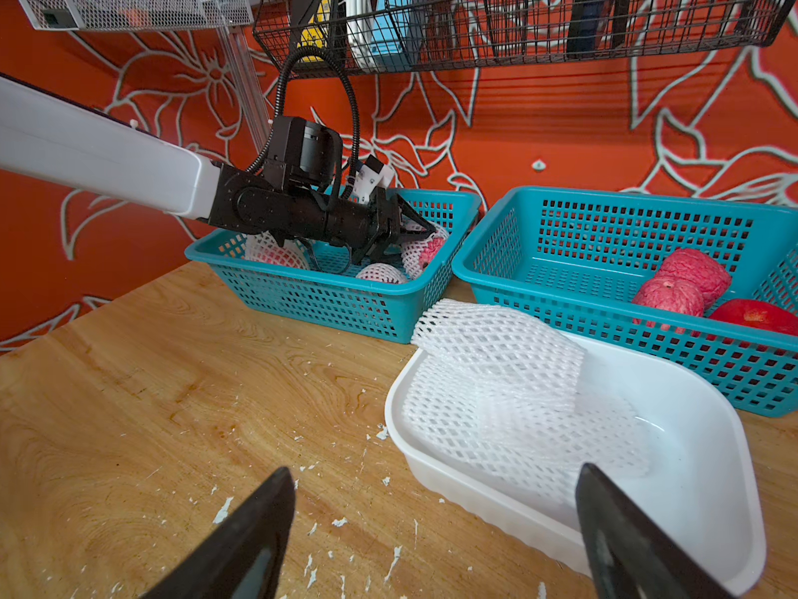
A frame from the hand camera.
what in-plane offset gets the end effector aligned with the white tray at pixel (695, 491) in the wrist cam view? Shift 0.193 meters to the right and 0.150 meters down.
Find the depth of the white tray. 0.251 meters from the camera.
